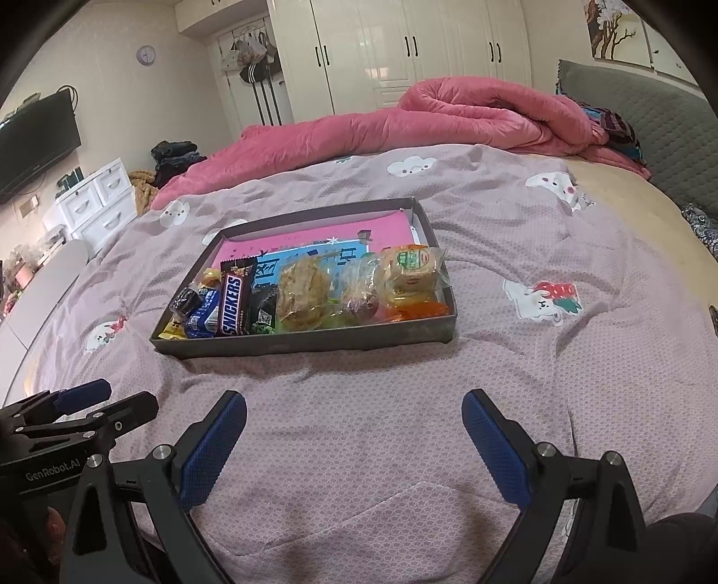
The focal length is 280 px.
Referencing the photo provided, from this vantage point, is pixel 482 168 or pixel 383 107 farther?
pixel 383 107

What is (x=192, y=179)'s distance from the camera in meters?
0.67

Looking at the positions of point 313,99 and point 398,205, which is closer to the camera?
point 398,205

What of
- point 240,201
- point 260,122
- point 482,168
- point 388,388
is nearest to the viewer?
point 388,388

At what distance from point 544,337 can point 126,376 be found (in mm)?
427

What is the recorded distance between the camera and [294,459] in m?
0.17

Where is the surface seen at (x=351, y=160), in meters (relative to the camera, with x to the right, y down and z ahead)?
(-0.010, -0.336, 0.537)

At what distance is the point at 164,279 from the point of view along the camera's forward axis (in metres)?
0.36

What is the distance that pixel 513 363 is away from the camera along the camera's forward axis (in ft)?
0.59

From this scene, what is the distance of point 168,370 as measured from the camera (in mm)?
229

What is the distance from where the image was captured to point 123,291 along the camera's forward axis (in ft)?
1.20

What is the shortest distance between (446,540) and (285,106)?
11.795 ft

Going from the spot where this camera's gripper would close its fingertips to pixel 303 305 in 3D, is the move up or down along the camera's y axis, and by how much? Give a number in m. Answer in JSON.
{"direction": "up", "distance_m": 0.043}

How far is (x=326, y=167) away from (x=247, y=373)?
48.8cm

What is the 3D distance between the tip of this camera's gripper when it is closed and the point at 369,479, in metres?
0.07

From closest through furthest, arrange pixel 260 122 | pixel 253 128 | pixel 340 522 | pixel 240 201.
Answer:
pixel 340 522 < pixel 240 201 < pixel 253 128 < pixel 260 122

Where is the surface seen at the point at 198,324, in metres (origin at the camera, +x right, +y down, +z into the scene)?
(-0.160, 0.010, 0.246)

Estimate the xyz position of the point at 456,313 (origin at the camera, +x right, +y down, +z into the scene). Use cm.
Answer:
(7.6, 0.0, 19.9)

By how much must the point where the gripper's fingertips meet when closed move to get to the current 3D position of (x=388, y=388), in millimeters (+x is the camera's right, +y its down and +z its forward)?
(23, 19, 69)

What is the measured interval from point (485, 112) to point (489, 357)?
89.5 centimetres

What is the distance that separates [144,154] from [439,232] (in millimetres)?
2465

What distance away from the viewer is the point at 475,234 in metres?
0.30

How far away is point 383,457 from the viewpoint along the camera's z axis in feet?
0.53

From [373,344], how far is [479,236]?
19.4cm

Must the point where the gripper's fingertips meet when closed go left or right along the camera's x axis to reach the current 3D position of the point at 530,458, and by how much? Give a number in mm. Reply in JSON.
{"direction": "right", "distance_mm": 50}

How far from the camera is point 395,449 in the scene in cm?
16.3
